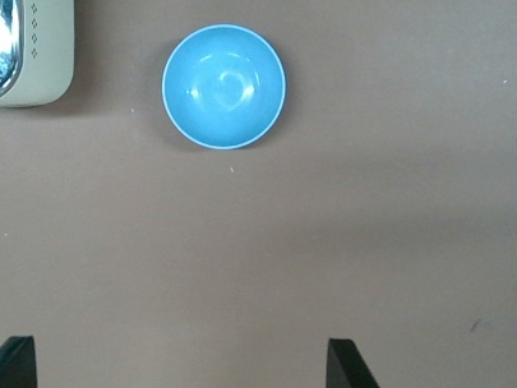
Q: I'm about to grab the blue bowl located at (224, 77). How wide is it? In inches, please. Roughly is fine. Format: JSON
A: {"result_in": 5}
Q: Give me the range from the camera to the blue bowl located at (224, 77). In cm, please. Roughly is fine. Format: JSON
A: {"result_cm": 58}
